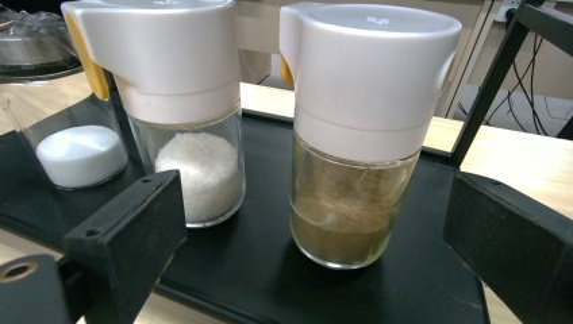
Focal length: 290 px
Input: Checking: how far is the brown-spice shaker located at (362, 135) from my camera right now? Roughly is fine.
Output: 112 millimeters.
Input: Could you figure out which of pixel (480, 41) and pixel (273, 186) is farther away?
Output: Pixel (480, 41).
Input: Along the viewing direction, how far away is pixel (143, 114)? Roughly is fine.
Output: 135 millimeters.
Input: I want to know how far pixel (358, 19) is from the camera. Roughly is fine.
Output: 106 millimeters.
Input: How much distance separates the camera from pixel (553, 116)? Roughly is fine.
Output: 1290 millimeters.
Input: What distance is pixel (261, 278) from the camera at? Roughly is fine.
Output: 166 millimeters.
